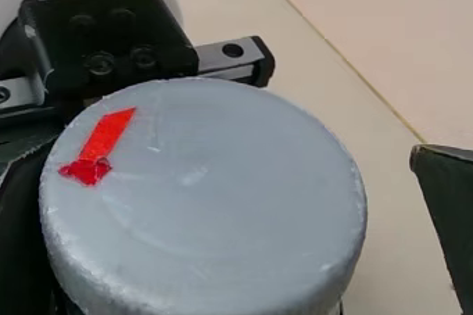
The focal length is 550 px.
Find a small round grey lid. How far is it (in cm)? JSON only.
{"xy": [215, 244], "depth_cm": 7.4}
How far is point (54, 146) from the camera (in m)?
0.08
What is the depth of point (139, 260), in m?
0.07
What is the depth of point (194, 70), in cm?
13.1
